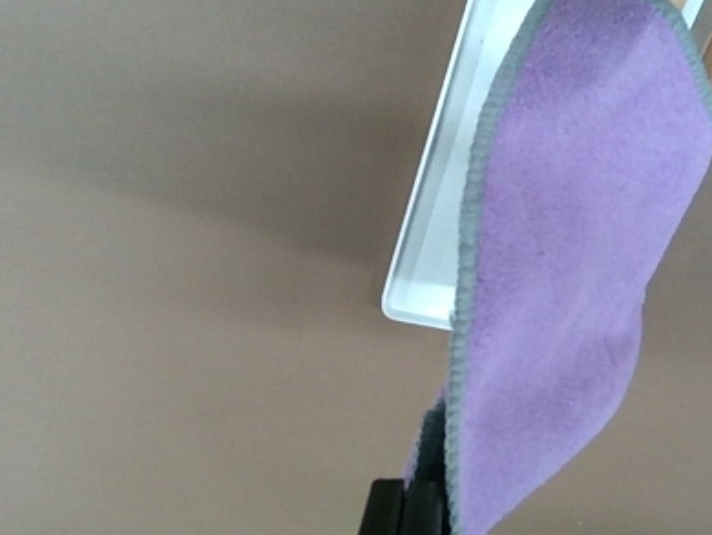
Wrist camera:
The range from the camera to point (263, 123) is 0.362 m.
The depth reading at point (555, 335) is 0.181 m.
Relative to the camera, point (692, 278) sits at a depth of 0.402 m.
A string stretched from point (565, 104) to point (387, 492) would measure 0.102 m.
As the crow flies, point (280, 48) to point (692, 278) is 0.267 m.
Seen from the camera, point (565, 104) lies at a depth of 0.172 m.
